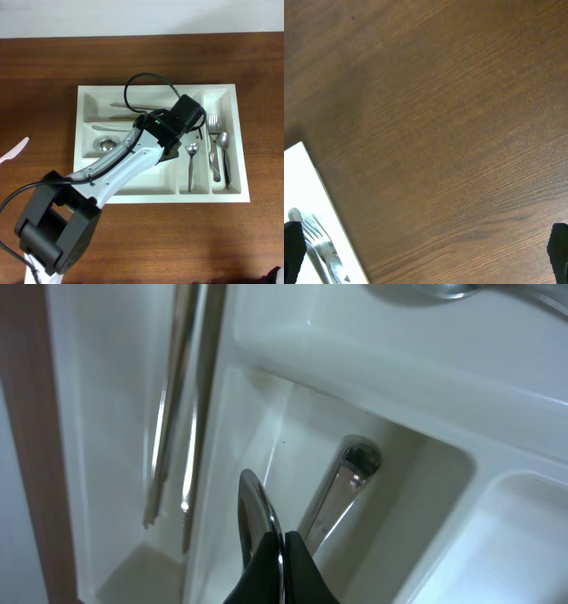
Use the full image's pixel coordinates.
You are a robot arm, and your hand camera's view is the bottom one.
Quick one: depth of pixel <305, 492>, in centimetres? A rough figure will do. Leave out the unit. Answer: 17
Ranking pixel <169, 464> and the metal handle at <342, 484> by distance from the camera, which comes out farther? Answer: pixel <169, 464>
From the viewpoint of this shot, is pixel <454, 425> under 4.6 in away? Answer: yep
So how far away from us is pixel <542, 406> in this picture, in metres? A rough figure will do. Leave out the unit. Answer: 0.11
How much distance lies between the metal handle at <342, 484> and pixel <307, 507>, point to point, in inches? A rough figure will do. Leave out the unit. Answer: 1
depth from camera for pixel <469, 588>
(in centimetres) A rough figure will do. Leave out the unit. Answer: 15
